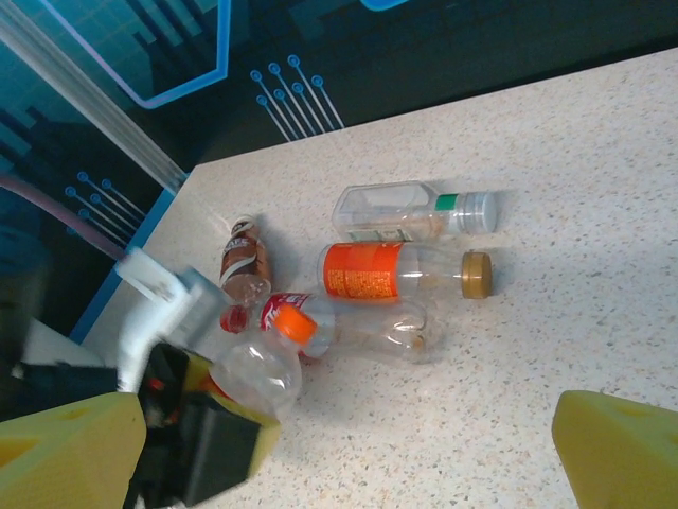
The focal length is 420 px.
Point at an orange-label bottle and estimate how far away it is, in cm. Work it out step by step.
Position in the image: (358, 269)
Opposite edges: (362, 243), (362, 298)
Apparent span = 298 − 243 = 55 px
Real span ≈ 5.2 cm
Depth = focal length × real span / apparent span = 420 × 5.2 / 55 = 39.7 cm
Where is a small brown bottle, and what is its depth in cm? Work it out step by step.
Position in the image: (246, 273)
Opposite edges: (222, 260), (267, 260)
Apparent span = 267 − 222 = 45 px
Real span ≈ 5.2 cm
Depth = focal length × real span / apparent span = 420 × 5.2 / 45 = 48.5 cm
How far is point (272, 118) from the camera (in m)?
0.69
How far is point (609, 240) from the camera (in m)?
0.34
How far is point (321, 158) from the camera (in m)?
0.64
